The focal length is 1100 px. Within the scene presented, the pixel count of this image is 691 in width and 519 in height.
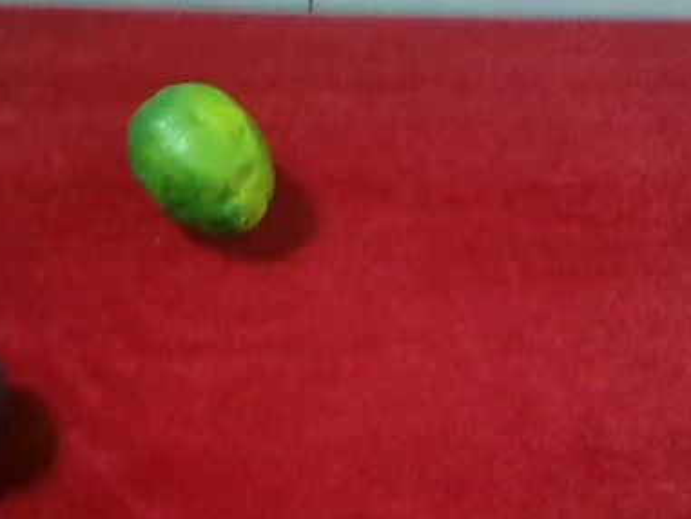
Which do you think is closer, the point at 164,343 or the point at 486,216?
the point at 164,343

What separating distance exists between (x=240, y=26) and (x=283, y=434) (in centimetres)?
29.2

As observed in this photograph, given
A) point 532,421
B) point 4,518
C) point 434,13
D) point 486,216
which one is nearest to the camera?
point 4,518

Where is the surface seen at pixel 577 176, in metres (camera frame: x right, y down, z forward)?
(0.126, -0.045, 0.596)

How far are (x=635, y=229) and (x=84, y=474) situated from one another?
0.299 metres

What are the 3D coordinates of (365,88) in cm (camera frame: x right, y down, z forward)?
(1.2, -9.9, 63.8)

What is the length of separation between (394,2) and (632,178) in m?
0.201

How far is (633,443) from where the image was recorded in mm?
483

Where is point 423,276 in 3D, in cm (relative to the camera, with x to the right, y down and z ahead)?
(3.9, 0.9, 54.4)

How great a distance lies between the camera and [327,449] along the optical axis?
476mm

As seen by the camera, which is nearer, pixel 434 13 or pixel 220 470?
pixel 220 470

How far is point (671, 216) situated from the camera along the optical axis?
578 mm

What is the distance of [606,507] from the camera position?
46.2 centimetres

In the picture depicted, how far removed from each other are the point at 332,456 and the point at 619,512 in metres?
0.123

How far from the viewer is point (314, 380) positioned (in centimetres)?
49.9

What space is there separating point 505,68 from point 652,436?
26.0 cm

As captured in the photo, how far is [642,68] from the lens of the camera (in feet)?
2.169

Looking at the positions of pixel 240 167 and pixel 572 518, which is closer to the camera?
pixel 572 518

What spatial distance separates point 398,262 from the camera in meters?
0.550

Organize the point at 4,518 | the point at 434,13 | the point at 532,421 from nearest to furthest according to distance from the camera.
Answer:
the point at 4,518 < the point at 532,421 < the point at 434,13

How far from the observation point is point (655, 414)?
494mm

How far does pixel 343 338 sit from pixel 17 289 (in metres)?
0.155

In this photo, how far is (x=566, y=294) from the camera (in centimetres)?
53.9
